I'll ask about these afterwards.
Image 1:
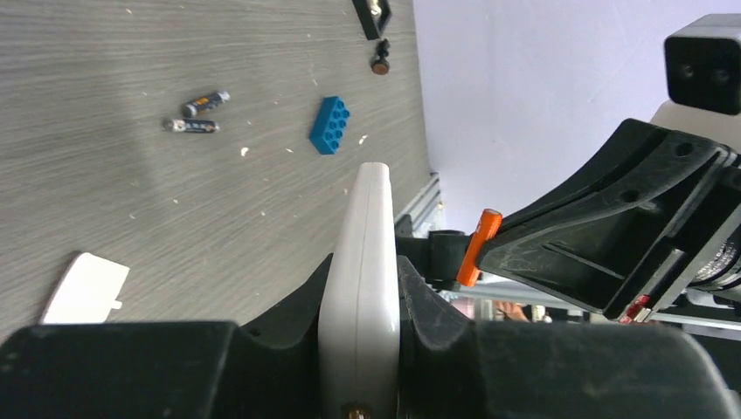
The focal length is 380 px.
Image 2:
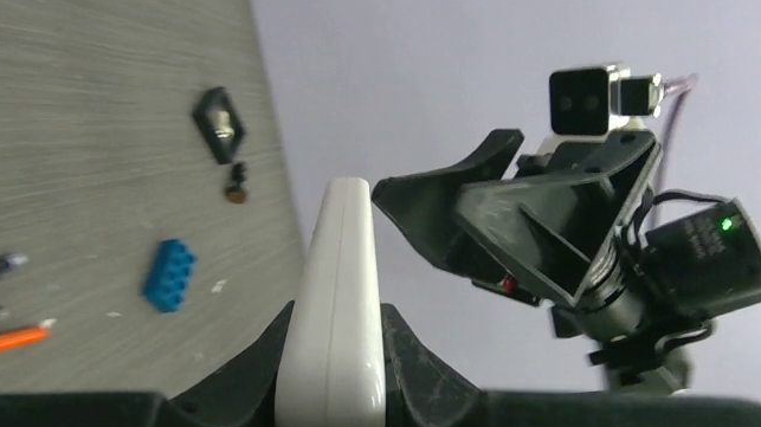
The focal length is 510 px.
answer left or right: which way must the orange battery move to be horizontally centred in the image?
Right

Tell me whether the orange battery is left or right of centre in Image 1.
Right

